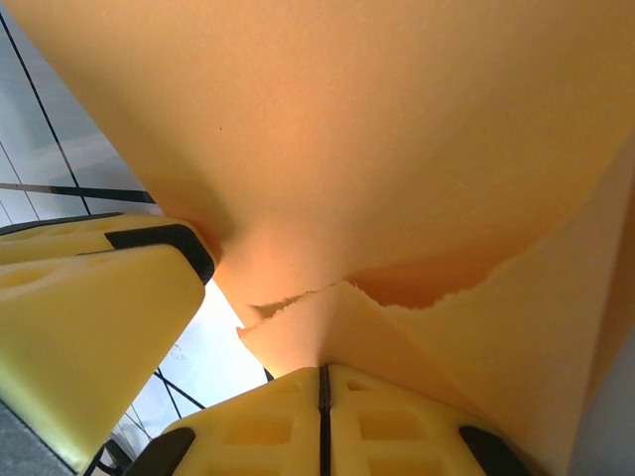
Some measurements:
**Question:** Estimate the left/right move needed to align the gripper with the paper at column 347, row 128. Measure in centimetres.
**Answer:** right by 0.3 centimeters

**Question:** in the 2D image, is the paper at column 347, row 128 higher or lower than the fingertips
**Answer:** higher

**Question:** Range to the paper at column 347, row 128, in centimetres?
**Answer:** 6.1 centimeters

